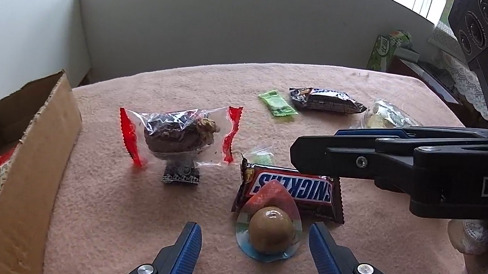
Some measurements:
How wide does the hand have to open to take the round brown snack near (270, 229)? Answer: about 2.6 cm
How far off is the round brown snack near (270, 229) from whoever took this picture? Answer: about 12.1 cm
